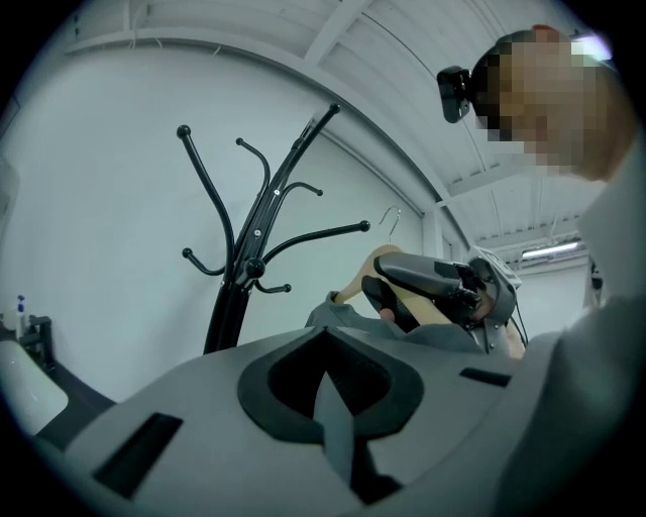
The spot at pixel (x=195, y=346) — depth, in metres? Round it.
0.34 metres.
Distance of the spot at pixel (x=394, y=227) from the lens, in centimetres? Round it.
116 centimetres.
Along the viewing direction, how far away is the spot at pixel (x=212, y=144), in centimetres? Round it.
45 centimetres.
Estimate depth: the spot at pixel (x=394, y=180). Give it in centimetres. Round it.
130 centimetres.
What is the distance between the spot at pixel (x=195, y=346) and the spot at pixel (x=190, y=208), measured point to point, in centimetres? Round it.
44 centimetres.
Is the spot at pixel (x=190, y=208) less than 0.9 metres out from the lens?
Yes.
